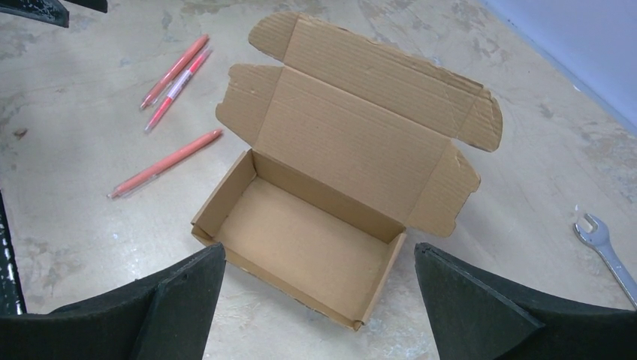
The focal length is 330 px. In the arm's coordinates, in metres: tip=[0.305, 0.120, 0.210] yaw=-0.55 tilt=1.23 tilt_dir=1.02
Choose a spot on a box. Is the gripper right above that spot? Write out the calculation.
Box: pixel (348, 116)
Spot straight below the gripper: (316, 311)
Error right in the picture ~ 0.029 m
Error up in the picture ~ 0.162 m
Picture right, in the arm's axes = (cos(yaw), sin(yaw)) = (cos(-0.55), sin(-0.55)) = (0.853, -0.523)
Picture up, in the arm's axes = (-sin(yaw), cos(yaw)) = (0.523, 0.853)
Move = error right * picture right + error up * picture up = 0.029 * (0.853, -0.523) + 0.162 * (0.523, 0.853) = (0.109, 0.123) m
New position = tip + move = (0.305, 0.120) + (0.109, 0.123) = (0.414, 0.243) m
Length of the move = sqrt(0.109**2 + 0.123**2) = 0.164 m
Lined up (within 0.02 m)? 0.164 >= 0.02, so no
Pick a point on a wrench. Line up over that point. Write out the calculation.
Wrench: pixel (596, 239)
Spot straight below the gripper: (316, 311)
Error right in the picture ~ 0.304 m
Error up in the picture ~ 0.073 m
Picture right, in the arm's axes = (cos(yaw), sin(yaw)) = (cos(-0.55), sin(-0.55)) = (0.853, -0.523)
Picture up, in the arm's axes = (-sin(yaw), cos(yaw)) = (0.523, 0.853)
Move = error right * picture right + error up * picture up = 0.304 * (0.853, -0.523) + 0.073 * (0.523, 0.853) = (0.297, -0.097) m
New position = tip + move = (0.305, 0.120) + (0.297, -0.097) = (0.602, 0.023) m
Length of the move = sqrt(0.297**2 + (-0.097)**2) = 0.312 m
Already lined up (within 0.02 m)? 0.312 >= 0.02, so no
